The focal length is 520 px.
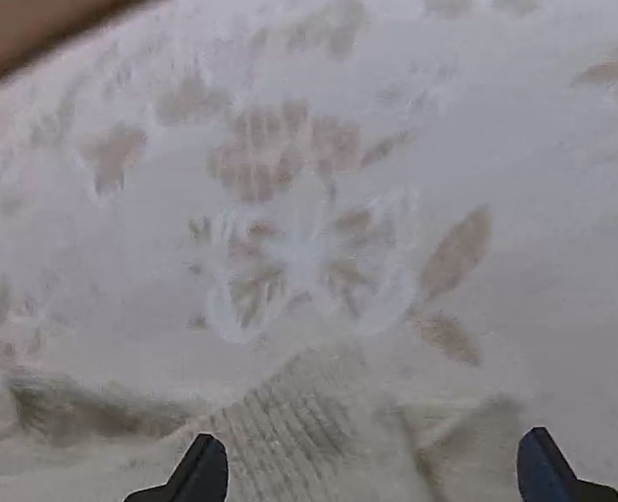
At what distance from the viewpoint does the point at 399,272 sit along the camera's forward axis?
238 millimetres

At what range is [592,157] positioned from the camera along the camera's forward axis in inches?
9.77

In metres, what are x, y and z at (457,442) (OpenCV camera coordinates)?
(0.054, 0.071, 0.178)

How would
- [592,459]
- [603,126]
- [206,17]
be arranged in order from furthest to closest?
[206,17]
[603,126]
[592,459]

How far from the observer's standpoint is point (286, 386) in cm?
21.0

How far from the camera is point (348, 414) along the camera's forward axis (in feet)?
0.641

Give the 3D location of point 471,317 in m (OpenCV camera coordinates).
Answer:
(0.068, 0.028, 0.211)

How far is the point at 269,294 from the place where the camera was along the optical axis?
0.824 ft

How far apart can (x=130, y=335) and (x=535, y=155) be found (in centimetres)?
23.6

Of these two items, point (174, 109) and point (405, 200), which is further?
point (174, 109)

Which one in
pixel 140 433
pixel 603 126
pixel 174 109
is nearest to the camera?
pixel 140 433

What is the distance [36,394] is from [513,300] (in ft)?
0.785

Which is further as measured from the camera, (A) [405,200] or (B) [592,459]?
(A) [405,200]

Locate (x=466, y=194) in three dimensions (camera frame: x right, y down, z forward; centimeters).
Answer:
(7.9, -3.0, 25.7)

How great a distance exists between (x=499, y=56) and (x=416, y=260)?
188 mm

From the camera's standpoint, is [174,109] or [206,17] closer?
[174,109]

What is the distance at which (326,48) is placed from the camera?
40.0 centimetres

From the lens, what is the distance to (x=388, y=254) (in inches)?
9.69

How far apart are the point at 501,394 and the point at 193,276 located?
169 mm

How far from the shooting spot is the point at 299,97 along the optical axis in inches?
14.21

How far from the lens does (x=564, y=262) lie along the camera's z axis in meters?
0.214

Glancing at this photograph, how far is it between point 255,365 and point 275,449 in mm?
42

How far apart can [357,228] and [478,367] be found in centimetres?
9.8
